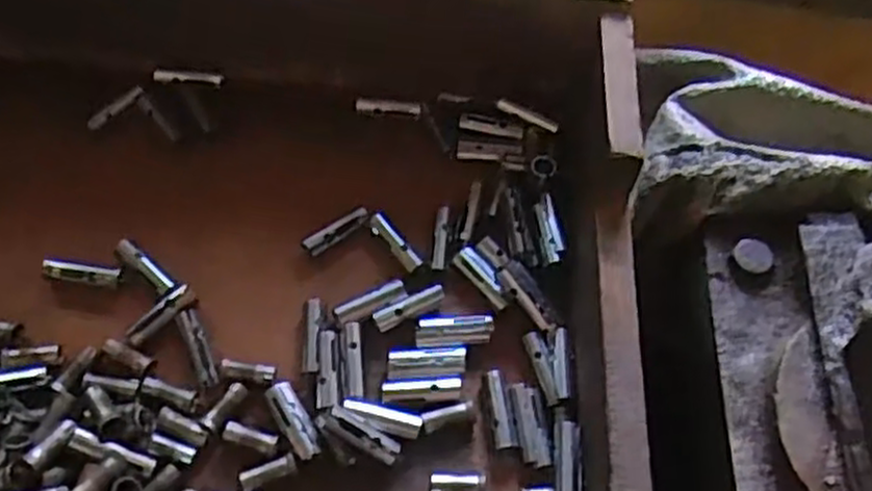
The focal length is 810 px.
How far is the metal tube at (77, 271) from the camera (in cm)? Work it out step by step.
Opposite edges: (42, 267), (121, 278)
Real span ~ 4.0 cm
Apparent span = sqrt((121 - 42)**2 + (278 - 267)**2) = 80 px
Distance from the camera = focal length * real span / apparent span = 810 * 4.0 / 80 = 40.5 cm
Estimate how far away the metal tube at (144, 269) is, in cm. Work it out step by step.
Opposite edges: (118, 242), (169, 289)
Real span ~ 3.4 cm
Apparent span = sqrt((169 - 118)**2 + (289 - 242)**2) = 69 px
Distance from the camera = focal length * real span / apparent span = 810 * 3.4 / 69 = 39.9 cm
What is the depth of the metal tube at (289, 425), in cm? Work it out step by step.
Opposite edges: (271, 385), (314, 455)
Real span ~ 3.7 cm
Apparent span = sqrt((314 - 271)**2 + (455 - 385)**2) = 82 px
Distance from the camera = focal length * real span / apparent span = 810 * 3.7 / 82 = 36.5 cm
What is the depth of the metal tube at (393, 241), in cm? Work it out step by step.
Opposite edges: (371, 215), (416, 269)
Real span ~ 3.6 cm
Apparent span = sqrt((416 - 371)**2 + (269 - 215)**2) = 70 px
Distance from the camera = focal length * real span / apparent span = 810 * 3.6 / 70 = 41.7 cm
